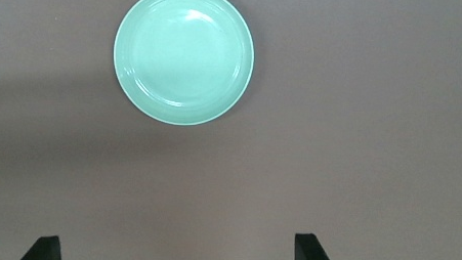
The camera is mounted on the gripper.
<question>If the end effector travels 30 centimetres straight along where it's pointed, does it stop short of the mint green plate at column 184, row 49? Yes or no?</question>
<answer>Yes</answer>
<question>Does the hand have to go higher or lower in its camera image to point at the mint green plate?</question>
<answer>Should be up.</answer>
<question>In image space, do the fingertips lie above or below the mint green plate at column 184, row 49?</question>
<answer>The fingertips appear below the mint green plate at column 184, row 49 in the picture.</answer>
